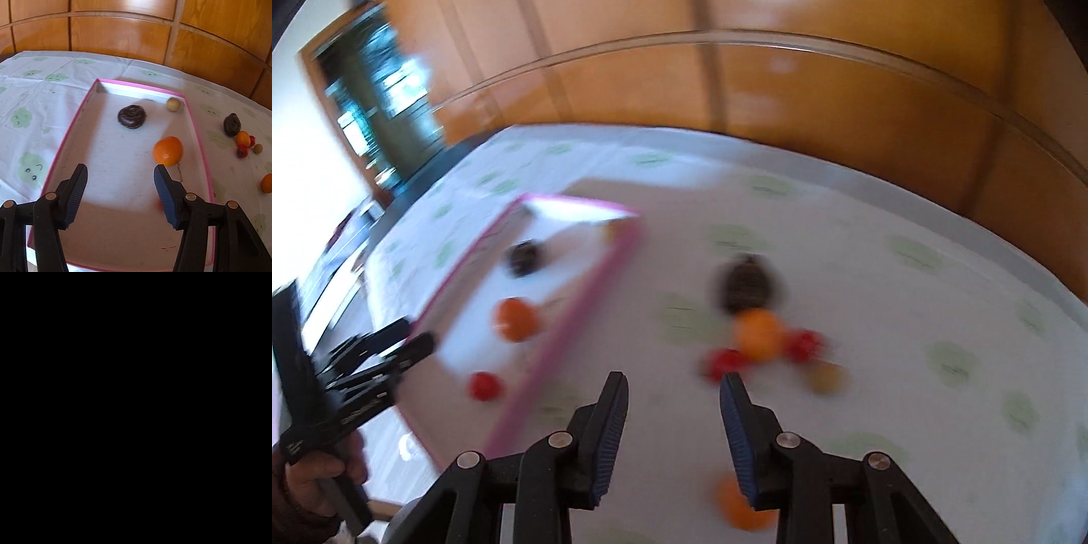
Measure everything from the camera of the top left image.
1. The dark fruit near x=132, y=117: how wide? Answer in centimeters. Answer in a sentence.
I'd put it at 4.4 cm.
2. Camera-to-orange near x=167, y=151 range? Answer in centimeters. Tell me briefly.
Somewhere near 17.5 cm.
3. What's the depth of the dark fruit near x=132, y=117 in this frame? Answer in centimeters. Answer in a sentence.
It's roughly 22.5 cm from the lens.
